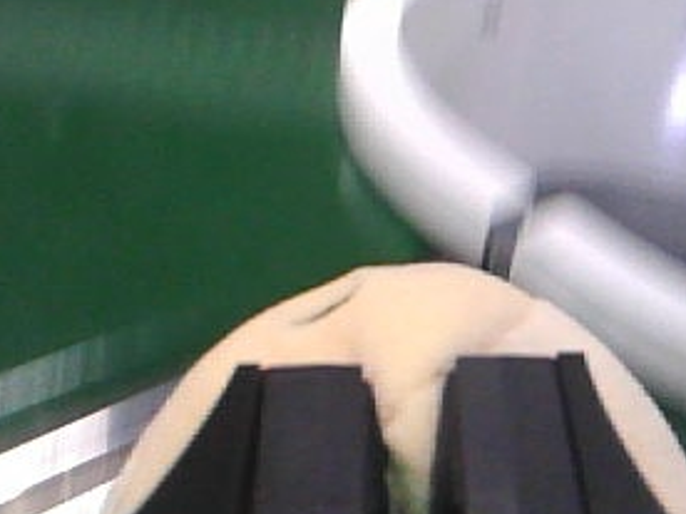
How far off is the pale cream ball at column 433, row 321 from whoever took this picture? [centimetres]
13.0 centimetres.
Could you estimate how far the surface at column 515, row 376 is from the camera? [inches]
4.5 inches.
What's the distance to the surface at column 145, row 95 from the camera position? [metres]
0.794 metres.
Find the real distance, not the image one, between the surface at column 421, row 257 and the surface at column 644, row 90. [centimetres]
48.0 centimetres.
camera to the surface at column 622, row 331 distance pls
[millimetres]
571 millimetres.
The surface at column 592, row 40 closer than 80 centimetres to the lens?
No.
